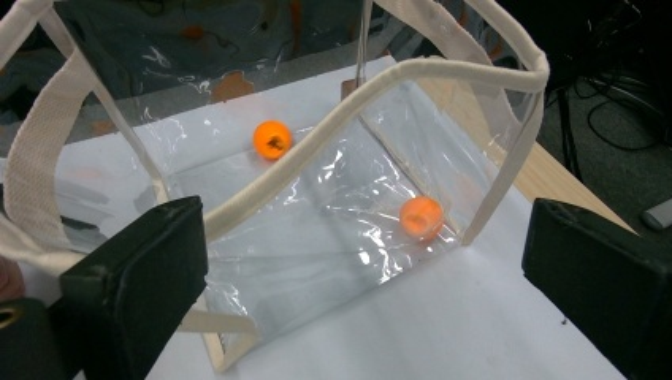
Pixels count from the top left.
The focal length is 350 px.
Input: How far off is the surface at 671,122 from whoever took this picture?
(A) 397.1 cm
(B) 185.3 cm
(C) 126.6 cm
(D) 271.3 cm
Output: (C) 126.6 cm
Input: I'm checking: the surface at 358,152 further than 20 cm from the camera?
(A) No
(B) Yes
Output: (B) Yes
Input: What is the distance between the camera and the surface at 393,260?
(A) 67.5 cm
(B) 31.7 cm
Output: (B) 31.7 cm
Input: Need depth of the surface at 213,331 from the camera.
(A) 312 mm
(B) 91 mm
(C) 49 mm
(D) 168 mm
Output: (D) 168 mm
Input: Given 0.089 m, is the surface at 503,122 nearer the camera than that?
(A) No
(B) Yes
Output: (A) No
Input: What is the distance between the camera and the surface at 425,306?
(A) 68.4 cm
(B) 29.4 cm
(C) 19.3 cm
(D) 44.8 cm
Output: (B) 29.4 cm
